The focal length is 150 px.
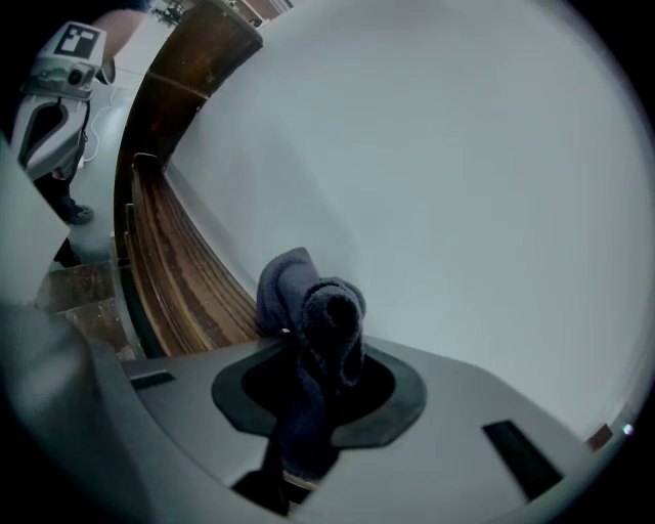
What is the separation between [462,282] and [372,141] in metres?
0.13

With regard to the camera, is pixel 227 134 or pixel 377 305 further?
pixel 227 134

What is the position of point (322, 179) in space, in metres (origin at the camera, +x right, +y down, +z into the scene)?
(-0.004, -0.069, 0.123)

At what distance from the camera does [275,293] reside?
10.3 centimetres

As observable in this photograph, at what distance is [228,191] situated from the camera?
0.16 m

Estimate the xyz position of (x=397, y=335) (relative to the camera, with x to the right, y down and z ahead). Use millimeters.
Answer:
(55, 60, 110)

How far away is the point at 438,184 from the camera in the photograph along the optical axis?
9.4 centimetres

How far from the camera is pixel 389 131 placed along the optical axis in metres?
0.10

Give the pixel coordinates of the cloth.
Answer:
(306,298)

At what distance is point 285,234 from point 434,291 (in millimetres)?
131

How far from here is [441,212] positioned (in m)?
0.10

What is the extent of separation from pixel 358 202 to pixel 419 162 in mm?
57

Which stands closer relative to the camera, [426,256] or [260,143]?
[426,256]

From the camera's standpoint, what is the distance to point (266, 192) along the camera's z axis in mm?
142

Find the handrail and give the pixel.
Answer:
(180, 267)

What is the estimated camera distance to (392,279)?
111 millimetres

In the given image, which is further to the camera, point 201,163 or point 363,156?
point 201,163

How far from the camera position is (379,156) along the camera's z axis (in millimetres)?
106

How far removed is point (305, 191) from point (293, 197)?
0.01 m
